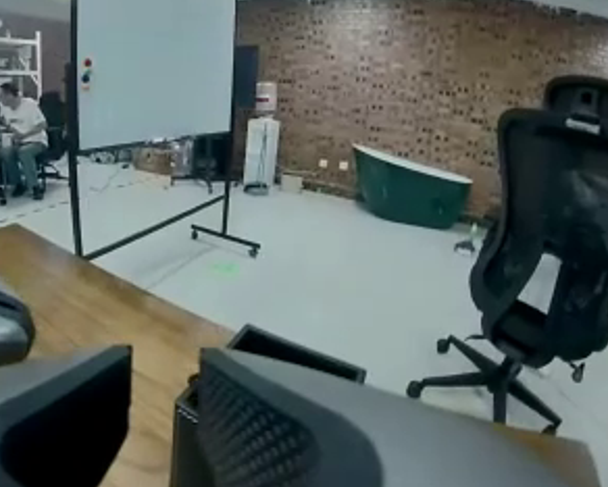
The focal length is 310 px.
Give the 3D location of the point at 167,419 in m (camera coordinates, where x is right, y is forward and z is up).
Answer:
(-0.122, 0.283, -0.184)

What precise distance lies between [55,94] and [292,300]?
133.94 inches

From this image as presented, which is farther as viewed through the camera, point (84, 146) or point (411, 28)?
point (411, 28)

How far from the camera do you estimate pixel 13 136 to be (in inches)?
83.98

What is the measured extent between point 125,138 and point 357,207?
3.076 meters

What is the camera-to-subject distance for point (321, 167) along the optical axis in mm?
4110

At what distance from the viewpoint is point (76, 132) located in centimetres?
83.6

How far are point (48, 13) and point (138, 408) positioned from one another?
5.428 metres

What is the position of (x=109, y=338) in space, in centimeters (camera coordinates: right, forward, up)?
(-23.2, 33.9, -13.0)

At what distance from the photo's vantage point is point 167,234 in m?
2.299

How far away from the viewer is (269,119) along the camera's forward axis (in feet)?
11.707

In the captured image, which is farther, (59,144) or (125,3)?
(59,144)

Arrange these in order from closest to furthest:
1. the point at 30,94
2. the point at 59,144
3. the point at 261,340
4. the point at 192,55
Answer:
the point at 261,340
the point at 192,55
the point at 59,144
the point at 30,94

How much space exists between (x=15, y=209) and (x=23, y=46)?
2.601 metres

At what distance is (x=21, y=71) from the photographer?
2.424m

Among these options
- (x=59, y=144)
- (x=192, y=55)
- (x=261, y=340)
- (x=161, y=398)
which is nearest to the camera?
(x=261, y=340)

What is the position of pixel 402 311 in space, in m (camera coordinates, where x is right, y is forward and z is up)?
(0.597, 2.009, -0.402)

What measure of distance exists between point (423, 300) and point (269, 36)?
3.498 m

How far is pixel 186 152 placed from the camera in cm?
378.6

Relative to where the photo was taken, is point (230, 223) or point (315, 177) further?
point (315, 177)

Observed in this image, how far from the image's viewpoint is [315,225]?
10.059ft

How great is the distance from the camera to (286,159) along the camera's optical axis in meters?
4.165

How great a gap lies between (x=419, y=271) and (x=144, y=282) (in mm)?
1971
